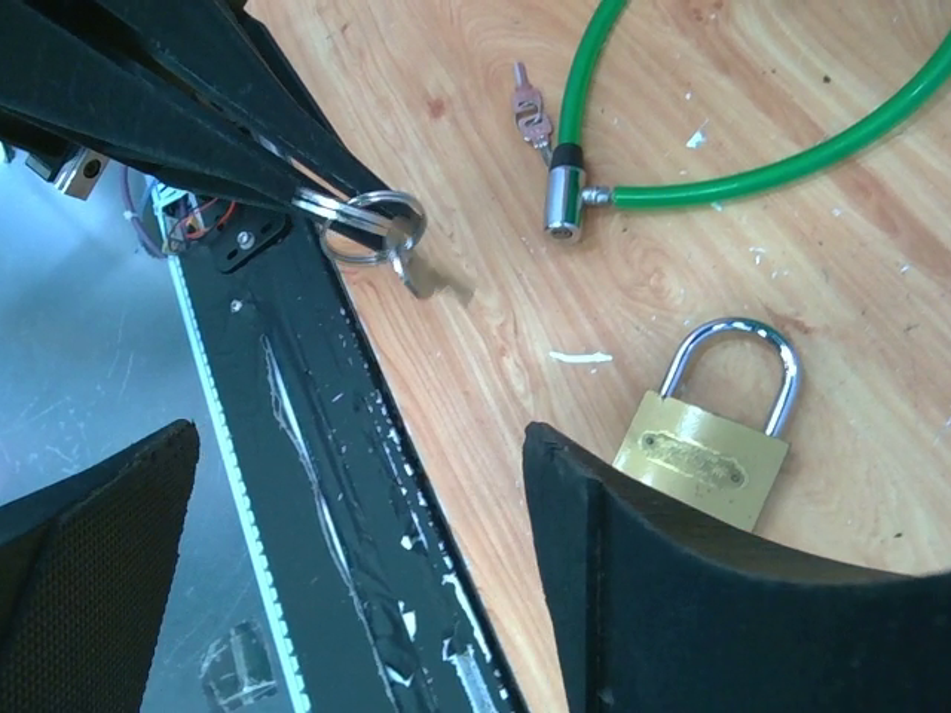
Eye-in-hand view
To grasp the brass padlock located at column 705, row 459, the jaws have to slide right.
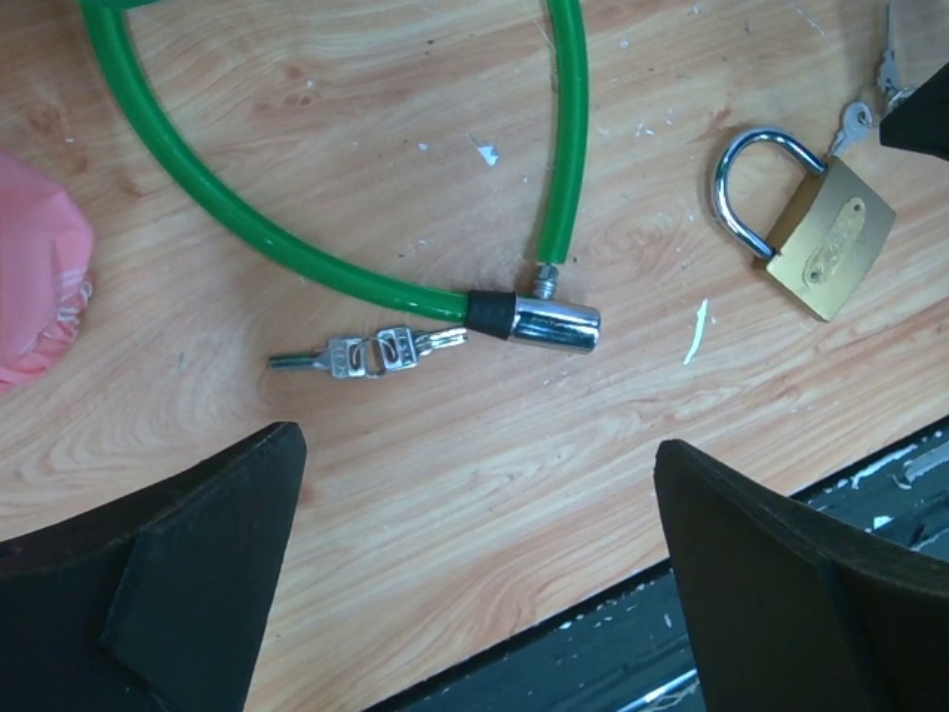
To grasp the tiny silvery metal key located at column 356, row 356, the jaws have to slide left.
